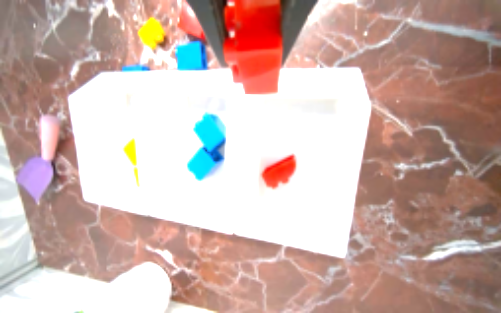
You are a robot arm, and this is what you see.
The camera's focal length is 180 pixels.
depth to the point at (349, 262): 26.1 cm
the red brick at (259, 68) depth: 7.7 cm
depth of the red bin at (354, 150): 16.1 cm
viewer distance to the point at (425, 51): 19.6 cm
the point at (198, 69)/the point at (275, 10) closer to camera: The point at (275, 10)
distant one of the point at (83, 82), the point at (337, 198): The point at (83, 82)
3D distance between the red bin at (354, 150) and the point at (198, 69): 22.2 cm
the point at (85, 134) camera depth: 25.2 cm
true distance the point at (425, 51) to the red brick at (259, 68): 23.6 cm
